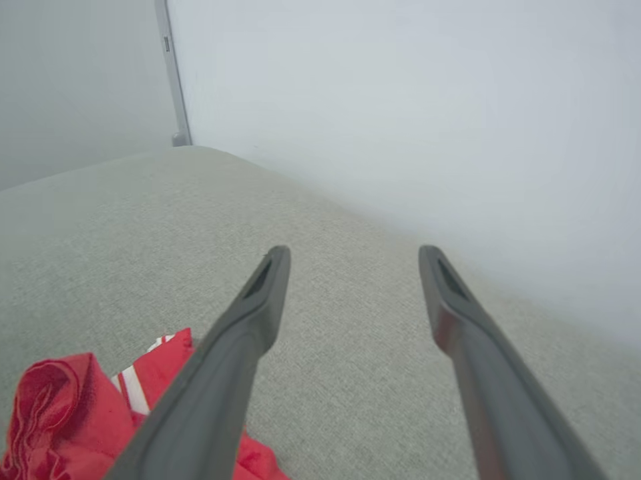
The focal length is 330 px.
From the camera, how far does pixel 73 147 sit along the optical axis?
2.989ft

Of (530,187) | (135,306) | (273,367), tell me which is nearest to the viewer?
(273,367)

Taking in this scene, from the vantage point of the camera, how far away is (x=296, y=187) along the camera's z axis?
578 millimetres

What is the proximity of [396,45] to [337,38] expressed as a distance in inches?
5.02

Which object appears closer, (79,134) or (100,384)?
(100,384)

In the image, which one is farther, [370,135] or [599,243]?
[370,135]

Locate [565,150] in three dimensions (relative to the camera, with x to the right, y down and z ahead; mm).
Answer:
(335, -123, 408)

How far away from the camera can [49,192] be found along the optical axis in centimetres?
49.0

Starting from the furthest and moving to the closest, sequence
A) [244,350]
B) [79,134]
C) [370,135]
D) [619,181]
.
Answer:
[79,134]
[370,135]
[619,181]
[244,350]

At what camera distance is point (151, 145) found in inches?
41.69

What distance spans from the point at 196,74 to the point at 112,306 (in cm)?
84.2

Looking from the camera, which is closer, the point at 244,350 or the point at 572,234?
the point at 244,350

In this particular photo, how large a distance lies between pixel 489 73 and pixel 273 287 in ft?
1.64

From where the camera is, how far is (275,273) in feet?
0.31

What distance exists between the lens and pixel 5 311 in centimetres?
31.4

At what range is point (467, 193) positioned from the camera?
529 mm

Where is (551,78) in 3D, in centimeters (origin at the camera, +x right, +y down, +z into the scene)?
(30.1, -21.3, 39.0)

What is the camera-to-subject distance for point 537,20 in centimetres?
37.6

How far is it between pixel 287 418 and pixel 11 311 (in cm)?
28.0

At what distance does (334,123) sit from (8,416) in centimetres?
62.1

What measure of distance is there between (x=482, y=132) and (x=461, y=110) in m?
0.05

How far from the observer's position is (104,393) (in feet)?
0.70

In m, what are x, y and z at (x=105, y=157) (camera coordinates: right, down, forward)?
(-0.616, -0.240, 0.979)
